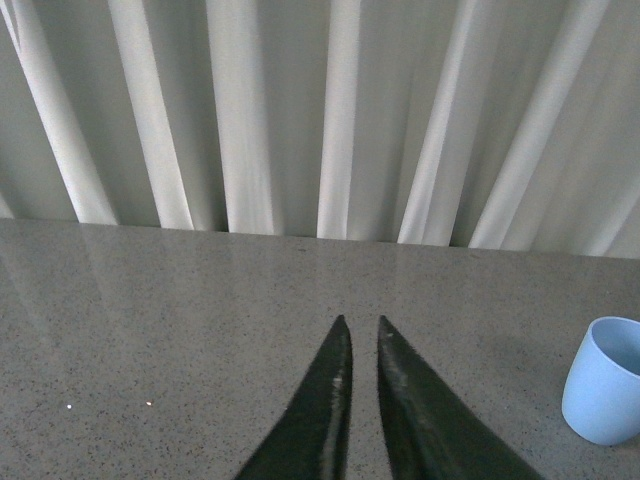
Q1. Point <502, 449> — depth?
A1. 0.06 meters

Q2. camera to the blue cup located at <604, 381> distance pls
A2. 0.33 meters

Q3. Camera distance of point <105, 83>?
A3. 0.59 meters

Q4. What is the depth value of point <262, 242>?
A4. 0.66 meters

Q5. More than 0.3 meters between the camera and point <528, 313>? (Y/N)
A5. Y

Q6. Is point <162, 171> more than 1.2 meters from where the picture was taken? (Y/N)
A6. N

